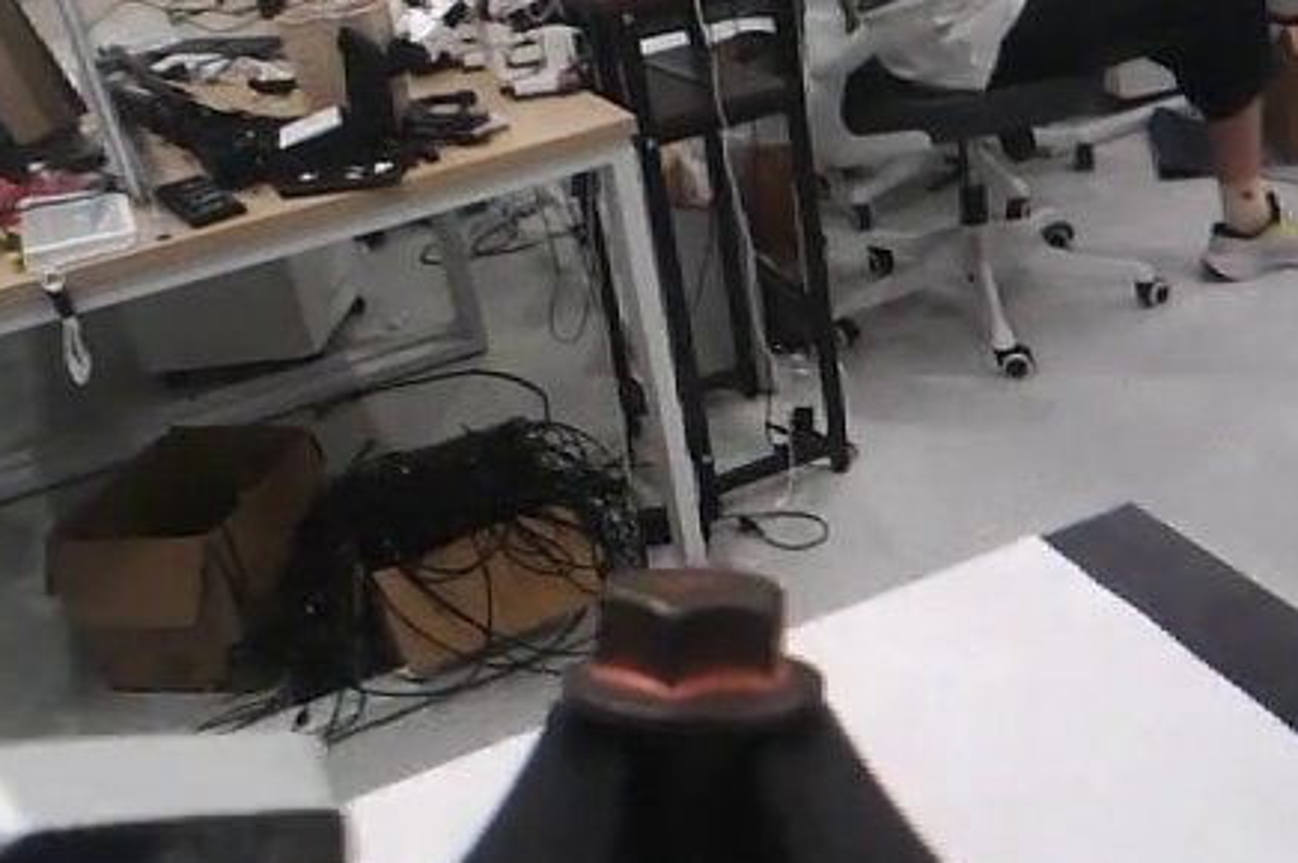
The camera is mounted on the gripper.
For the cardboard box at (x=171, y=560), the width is 31.7 cm.
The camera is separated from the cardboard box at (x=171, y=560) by 205.9 cm.
